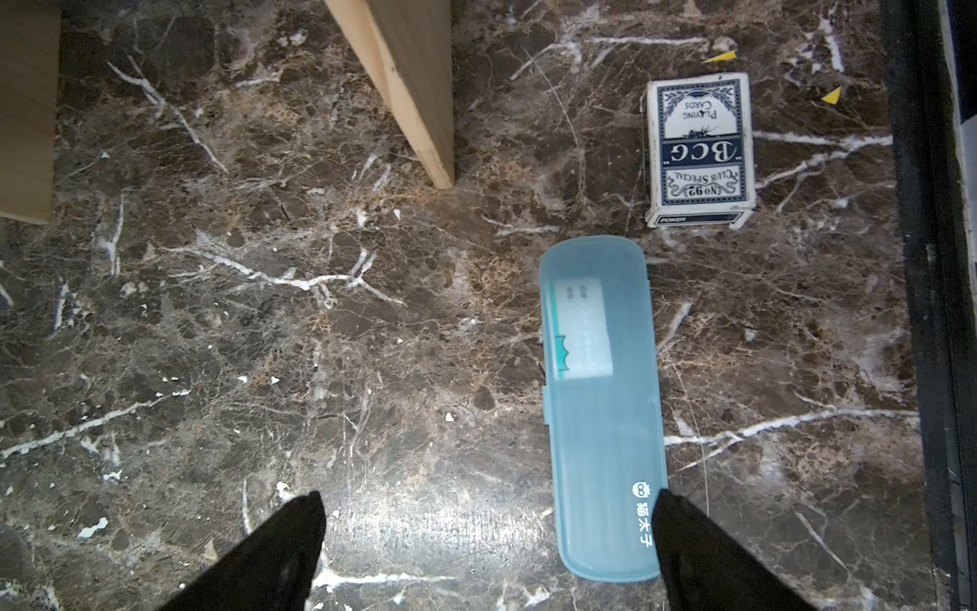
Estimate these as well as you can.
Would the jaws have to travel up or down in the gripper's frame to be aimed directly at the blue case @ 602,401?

Move down.

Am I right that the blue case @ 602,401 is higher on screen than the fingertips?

Yes.

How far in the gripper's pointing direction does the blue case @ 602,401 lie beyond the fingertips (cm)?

That'd be 12.3 cm.

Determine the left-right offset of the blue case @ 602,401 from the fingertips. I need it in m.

Looks like 0.079 m to the right.

